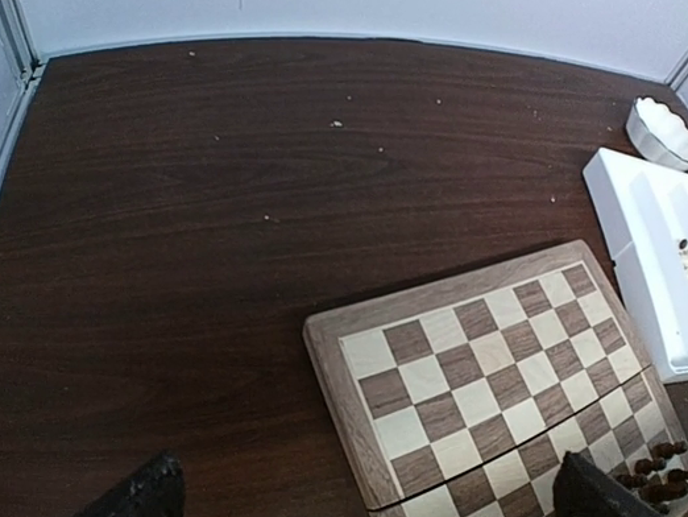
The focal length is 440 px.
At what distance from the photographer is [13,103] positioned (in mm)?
428

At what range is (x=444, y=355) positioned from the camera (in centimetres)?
31.6

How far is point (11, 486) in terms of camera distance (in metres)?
0.234

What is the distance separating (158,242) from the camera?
0.355 metres

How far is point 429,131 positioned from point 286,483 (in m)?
0.379

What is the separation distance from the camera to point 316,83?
19.12 inches

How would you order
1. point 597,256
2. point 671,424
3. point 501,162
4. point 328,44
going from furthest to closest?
point 328,44, point 501,162, point 597,256, point 671,424

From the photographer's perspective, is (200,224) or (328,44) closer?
(200,224)

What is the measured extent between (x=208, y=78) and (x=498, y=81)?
0.382m

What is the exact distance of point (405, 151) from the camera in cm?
45.1

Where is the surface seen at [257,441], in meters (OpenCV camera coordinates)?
(-0.061, 0.127, 0.289)

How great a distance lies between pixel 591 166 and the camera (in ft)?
1.530

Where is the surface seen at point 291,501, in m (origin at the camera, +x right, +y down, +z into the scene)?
(-0.037, 0.166, 0.271)

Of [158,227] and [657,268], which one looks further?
[657,268]

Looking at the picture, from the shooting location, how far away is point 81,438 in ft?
0.871

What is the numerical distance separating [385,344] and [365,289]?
6.2 cm

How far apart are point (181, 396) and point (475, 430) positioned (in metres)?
0.212

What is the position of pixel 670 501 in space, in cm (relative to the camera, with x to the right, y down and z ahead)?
(27.8, 21.2, 27.0)

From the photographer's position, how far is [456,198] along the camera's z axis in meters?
0.428

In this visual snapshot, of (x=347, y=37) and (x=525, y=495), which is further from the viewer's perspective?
(x=347, y=37)

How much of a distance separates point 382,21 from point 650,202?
1.416ft

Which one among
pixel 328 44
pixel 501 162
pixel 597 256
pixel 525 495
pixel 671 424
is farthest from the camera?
pixel 328 44

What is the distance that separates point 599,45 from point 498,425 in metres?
0.702
